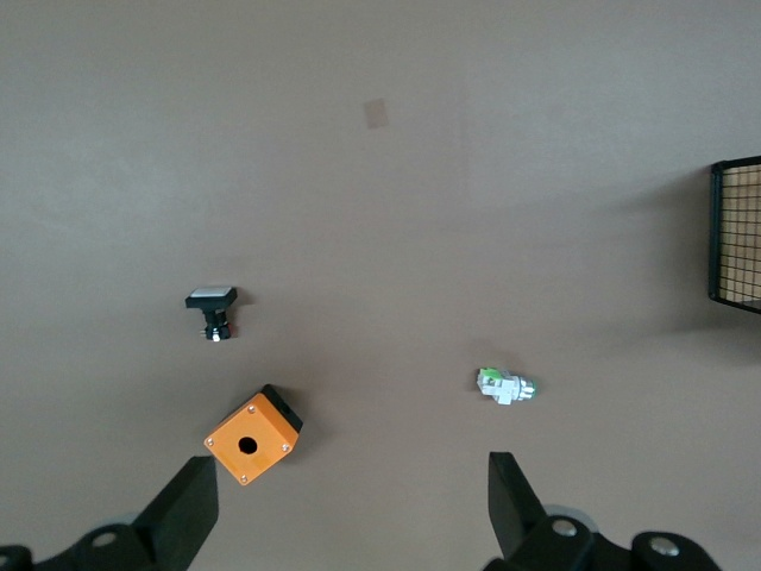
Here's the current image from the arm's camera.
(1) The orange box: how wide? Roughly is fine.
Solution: 9 centimetres.
